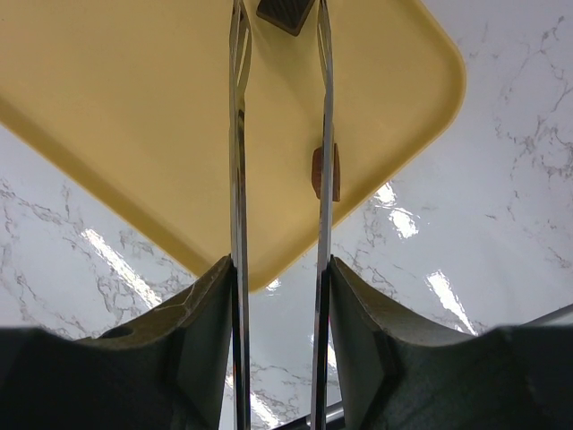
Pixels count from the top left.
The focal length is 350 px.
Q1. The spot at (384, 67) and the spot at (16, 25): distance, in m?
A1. Somewhere around 0.220 meters.

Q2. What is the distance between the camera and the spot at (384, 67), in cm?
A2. Its depth is about 20.7 centimeters.

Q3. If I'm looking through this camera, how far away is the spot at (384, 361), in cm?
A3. Its depth is about 6.4 centimeters.

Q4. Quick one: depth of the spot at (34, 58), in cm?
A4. Estimated at 21.3 centimeters.

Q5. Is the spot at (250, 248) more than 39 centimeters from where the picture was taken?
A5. no

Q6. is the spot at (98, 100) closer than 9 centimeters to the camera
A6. no

